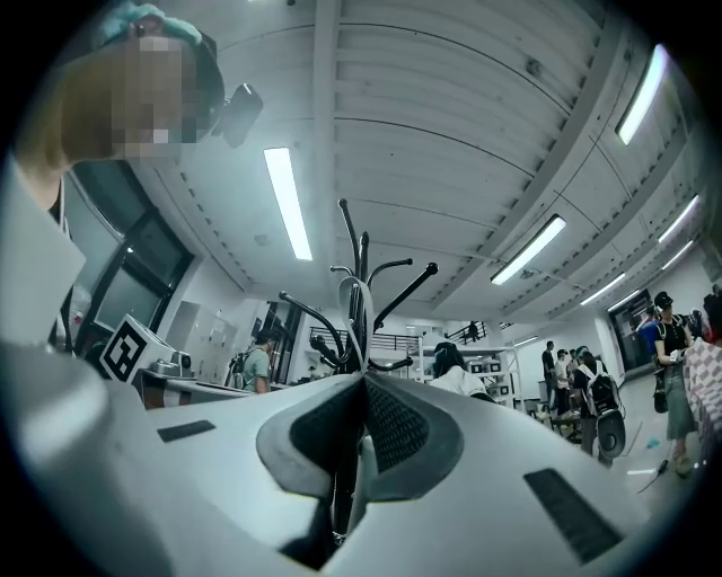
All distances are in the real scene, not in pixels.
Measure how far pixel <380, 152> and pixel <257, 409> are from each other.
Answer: 1.59m.
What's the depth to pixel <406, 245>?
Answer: 1.98m.
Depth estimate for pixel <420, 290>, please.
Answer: 2.82m.
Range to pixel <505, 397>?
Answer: 2.07m.
